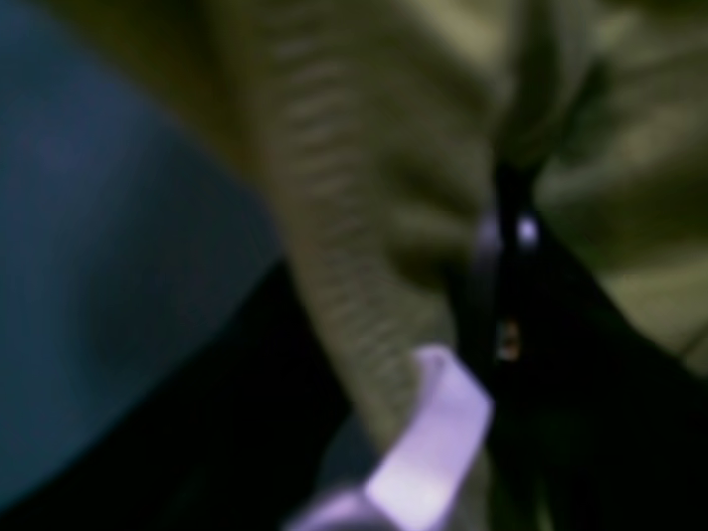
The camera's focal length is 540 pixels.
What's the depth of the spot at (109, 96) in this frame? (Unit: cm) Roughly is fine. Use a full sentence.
The spot at (109, 96) lies at roughly 14 cm from the camera.
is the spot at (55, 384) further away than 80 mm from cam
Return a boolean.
True
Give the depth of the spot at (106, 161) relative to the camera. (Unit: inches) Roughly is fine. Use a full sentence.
The z-distance from the camera to the spot at (106, 161) is 6 in.
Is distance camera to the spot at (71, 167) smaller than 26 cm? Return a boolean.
True
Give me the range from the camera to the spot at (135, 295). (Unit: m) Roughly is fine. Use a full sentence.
Relative to the camera, the spot at (135, 295) sits at a depth of 0.16 m.
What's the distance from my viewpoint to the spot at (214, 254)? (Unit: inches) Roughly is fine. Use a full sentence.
The distance from the camera to the spot at (214, 254) is 6 in.
